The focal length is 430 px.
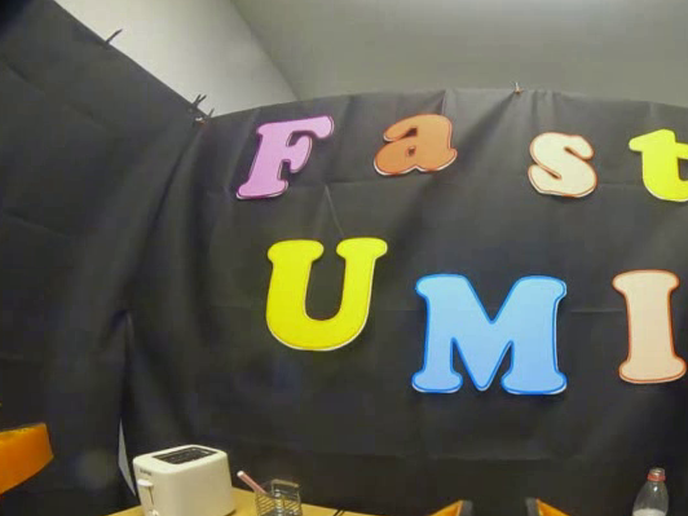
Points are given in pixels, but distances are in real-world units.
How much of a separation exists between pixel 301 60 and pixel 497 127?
1610 mm

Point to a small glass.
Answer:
[279,505]

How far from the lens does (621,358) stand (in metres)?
0.743

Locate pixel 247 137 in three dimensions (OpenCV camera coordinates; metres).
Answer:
(-0.364, -0.471, 1.378)

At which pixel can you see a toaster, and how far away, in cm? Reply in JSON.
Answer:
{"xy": [182, 485], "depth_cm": 64.2}

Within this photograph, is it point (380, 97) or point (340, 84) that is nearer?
point (380, 97)

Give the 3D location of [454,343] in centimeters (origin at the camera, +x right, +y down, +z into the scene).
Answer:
(25.0, 22.1, 90.3)

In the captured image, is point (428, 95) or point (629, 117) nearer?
point (629, 117)

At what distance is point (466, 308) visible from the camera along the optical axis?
0.923 metres

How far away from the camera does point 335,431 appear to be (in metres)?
0.934

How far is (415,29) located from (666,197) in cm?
172.2

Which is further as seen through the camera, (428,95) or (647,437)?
(428,95)

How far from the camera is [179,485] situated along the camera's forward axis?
2.080 ft

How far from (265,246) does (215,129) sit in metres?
0.634

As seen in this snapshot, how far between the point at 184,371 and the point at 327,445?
48.0 centimetres

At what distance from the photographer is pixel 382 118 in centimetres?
125.3

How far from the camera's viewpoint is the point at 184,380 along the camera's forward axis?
1089 mm

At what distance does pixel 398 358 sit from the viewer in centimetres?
93.8

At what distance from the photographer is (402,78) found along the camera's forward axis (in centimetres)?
225.1
